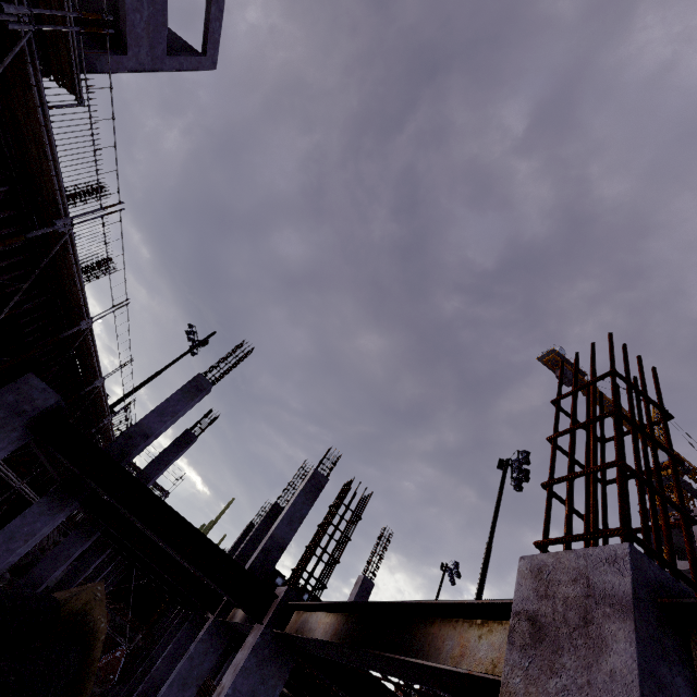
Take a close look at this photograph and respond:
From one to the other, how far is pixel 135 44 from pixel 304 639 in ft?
62.8

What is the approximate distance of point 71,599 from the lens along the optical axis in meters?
8.71

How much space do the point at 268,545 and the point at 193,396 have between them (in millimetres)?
4979

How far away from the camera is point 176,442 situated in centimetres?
1480

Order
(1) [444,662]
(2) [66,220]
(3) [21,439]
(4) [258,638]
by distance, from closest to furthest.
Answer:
1. (1) [444,662]
2. (4) [258,638]
3. (3) [21,439]
4. (2) [66,220]

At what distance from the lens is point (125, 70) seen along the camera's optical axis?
13.6 metres

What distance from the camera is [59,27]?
5840 millimetres

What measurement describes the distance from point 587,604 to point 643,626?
0.20 m

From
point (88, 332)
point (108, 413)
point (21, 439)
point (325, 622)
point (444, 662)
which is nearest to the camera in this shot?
point (444, 662)

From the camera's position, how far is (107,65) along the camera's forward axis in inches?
512

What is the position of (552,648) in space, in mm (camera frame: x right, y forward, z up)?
(852, 1454, -1252)

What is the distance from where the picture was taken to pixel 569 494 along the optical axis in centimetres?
202

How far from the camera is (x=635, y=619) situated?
1.28 m

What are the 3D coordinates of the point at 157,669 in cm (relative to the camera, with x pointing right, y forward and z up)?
(-604, 1102, -1014)

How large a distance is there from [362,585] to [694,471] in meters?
66.5

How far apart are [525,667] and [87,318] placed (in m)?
13.5

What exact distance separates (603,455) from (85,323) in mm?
13531

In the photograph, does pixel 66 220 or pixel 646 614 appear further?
pixel 66 220

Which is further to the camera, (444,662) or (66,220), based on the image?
(66,220)

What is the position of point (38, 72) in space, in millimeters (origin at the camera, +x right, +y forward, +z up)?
(-5334, 6000, 4753)

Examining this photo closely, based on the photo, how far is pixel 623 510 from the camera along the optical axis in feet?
5.53

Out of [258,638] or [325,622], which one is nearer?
[325,622]

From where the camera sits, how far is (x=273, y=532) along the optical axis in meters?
9.98
